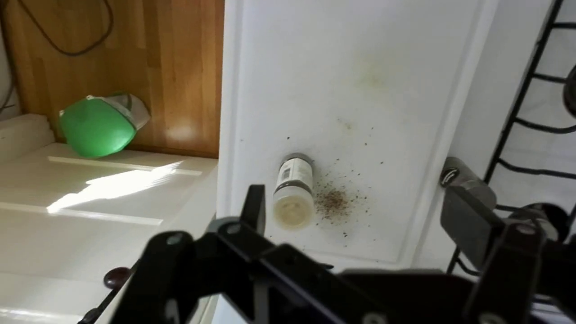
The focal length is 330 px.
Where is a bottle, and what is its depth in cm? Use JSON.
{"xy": [293, 198], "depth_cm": 32.6}
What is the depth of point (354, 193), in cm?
44.0
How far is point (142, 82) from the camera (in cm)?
143.4
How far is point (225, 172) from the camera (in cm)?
44.7
